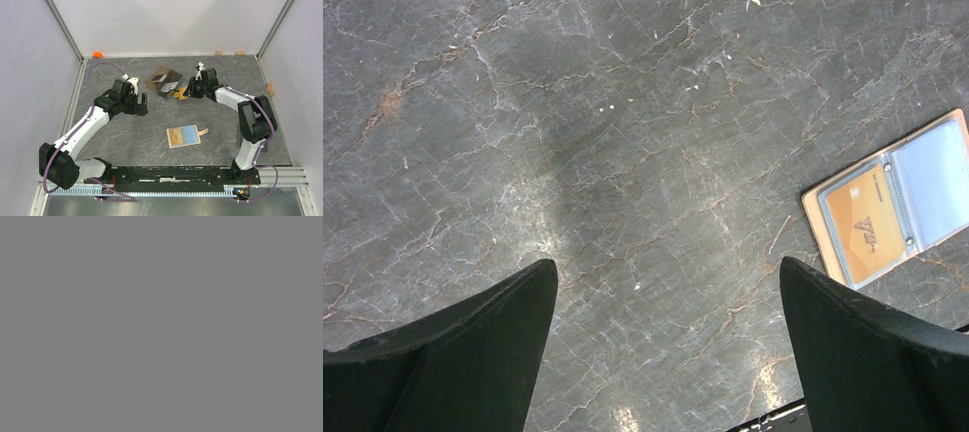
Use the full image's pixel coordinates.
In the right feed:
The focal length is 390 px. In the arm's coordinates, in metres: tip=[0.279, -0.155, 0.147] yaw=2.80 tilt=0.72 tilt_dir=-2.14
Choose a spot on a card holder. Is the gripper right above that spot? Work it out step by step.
Card holder: at (895, 207)
Where the gripper would land: (632, 208)
Error right in the picture ≈ 0.218 m
Error up in the picture ≈ -0.006 m
Picture right, in the arm's axes = (cos(yaw), sin(yaw)) = (cos(2.80), sin(2.80)) = (-0.942, 0.335)
Picture up, in the arm's axes = (-sin(yaw), cos(yaw)) = (-0.335, -0.942)
Move = error right * picture right + error up * picture up = 0.218 * (-0.942, 0.335) + (-0.006) * (-0.335, -0.942) = (-0.203, 0.079) m
Goal = tip + move = (0.279, -0.155) + (-0.203, 0.079) = (0.076, -0.076) m
Distance to move = sqrt((-0.203)^2 + 0.079^2) = 0.218 m
Lined up (within 0.02 m)? 0.218 >= 0.02, so no
